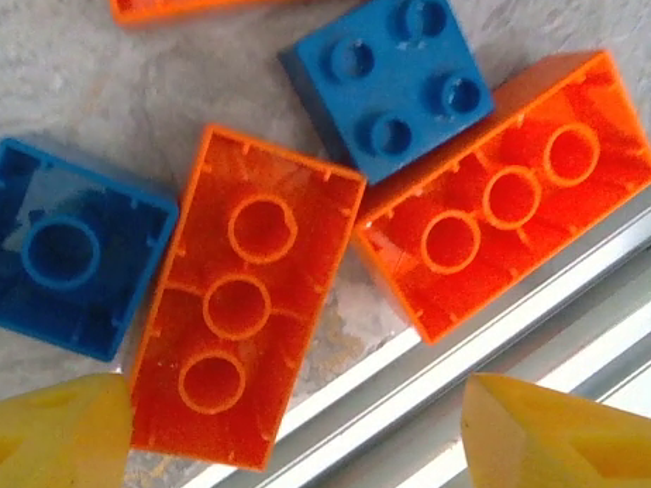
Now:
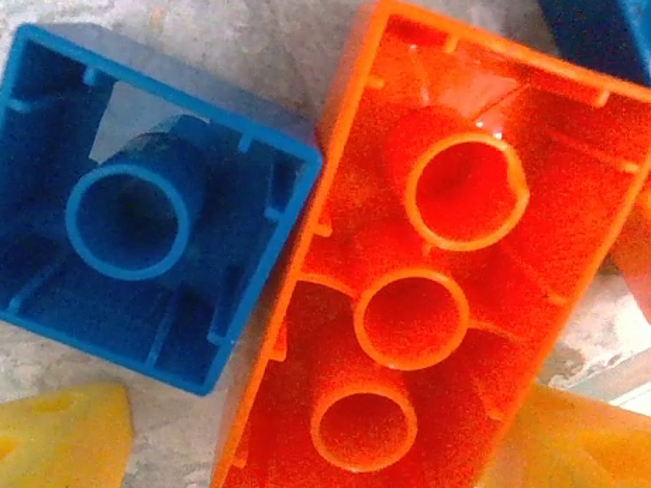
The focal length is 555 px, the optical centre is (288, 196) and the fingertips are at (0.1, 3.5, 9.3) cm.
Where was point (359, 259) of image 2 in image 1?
[204, 271]
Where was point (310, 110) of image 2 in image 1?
[174, 184]
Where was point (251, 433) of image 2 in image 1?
[139, 388]
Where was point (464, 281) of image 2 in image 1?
[267, 282]
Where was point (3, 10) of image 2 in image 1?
out of view
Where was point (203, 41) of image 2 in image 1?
[104, 142]
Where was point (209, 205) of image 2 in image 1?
[110, 239]
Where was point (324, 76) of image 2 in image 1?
[183, 163]
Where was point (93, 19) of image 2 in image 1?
[30, 126]
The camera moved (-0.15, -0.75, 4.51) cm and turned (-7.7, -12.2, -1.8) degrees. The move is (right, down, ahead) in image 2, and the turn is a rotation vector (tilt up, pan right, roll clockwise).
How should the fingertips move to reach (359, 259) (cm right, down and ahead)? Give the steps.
Same point in image 1: (204, 271)
Lens distortion: small
With the camera's turn undone = (204, 271) rotated by (7.7, 12.2, 1.8) degrees = (322, 195)
Shift in y = 195 - 259 = -64 px
Pixels from centre = 195 - 196 = -1 px
Depth = (focal length × move down - pixels from centre × move ahead) / shift = (555 × (-0.75) - (-1) × 4.51) / (-64) = (-416.25 - (-4.51)) / (-64) = -411.74 / (-64) = 6.4 cm
Right of the camera = (x - centre x) × depth / focal length = (359 - 288) × 6.4 / 555 = 0.8 cm
Down from the camera = (y - centre y) × depth / focal length = (259 - 196) × 6.4 / 555 = 0.7 cm
Offset = (right, down, depth) - fingertips = (0.8, 0.7, 6.4) - (0.1, 3.5, 9.3) = (0.7, -2.8, -2.9) cm
If I closed now, would that point be between the fingertips? no
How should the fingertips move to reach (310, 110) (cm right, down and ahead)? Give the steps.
Same point in image 1: (174, 184)
Lens distortion: small, but there's too little parallax to triangulate reliably
Depth ≈ 7.7 cm
Right of the camera = (x - centre x) × depth / focal length = (310 - 288) × 7.7 / 555 = 0.3 cm
Down from the camera = (y - centre y) × depth / focal length = (110 - 196) × 7.7 / 555 = -1.2 cm
Offset = (right, down, depth) - fingertips = (0.3, -1.2, 7.7) - (0.1, 3.5, 9.3) = (0.2, -4.7, -1.6) cm
If I closed now, would that point be between the fingertips? no
